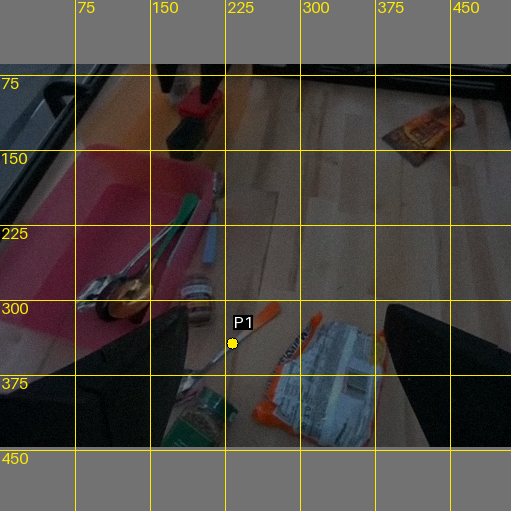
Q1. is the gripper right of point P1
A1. Yes.

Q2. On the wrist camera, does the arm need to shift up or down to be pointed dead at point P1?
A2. Down.

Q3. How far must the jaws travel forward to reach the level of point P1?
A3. Approximately 24.1 centimeters.

